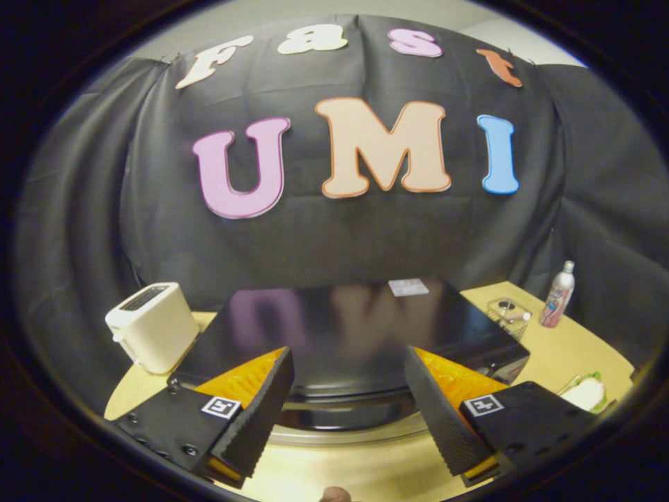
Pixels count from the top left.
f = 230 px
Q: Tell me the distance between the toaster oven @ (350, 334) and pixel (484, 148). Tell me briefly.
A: Approximately 0.71 m.
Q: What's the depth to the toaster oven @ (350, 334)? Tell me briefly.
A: I'd say 0.22 m.
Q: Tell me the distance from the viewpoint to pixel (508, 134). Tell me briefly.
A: The depth is 0.50 m.
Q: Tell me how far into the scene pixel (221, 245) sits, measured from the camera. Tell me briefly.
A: Somewhere near 0.60 m.
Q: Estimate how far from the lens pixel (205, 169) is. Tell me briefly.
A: Looks like 0.53 m.
